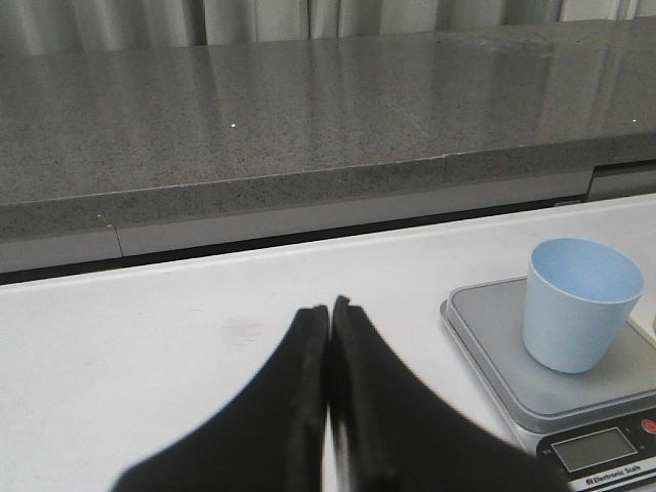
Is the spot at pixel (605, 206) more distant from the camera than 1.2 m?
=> No.
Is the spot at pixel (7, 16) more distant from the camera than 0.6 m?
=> Yes.
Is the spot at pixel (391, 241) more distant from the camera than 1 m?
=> No.
